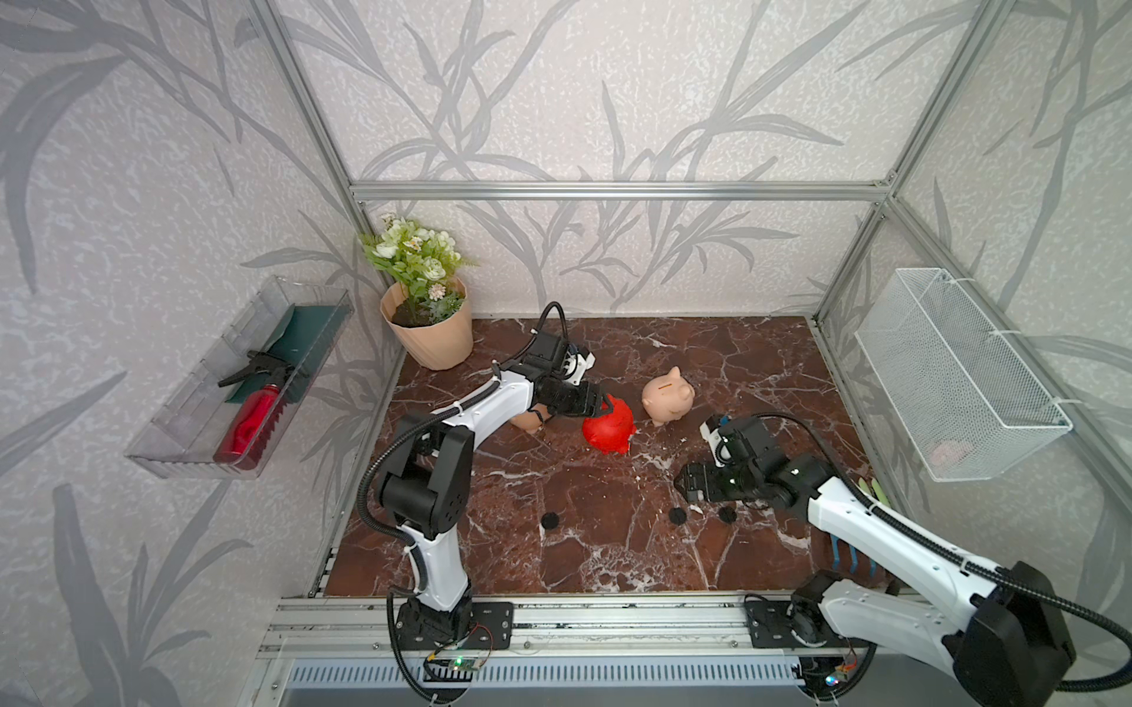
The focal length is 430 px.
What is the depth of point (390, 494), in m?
0.50
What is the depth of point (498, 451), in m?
0.98
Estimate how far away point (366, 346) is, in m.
1.07
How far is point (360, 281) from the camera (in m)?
1.04
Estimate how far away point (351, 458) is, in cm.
100.2
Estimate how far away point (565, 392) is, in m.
0.83
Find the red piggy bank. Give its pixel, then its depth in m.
(610, 431), 0.903 m
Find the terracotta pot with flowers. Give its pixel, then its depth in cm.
(429, 307), 100.9 cm
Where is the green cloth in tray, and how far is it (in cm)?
(303, 339), 76.1 cm
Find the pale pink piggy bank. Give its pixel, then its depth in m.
(665, 398), 0.958 m
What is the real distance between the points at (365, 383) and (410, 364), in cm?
11.1
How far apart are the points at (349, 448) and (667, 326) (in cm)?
85.1
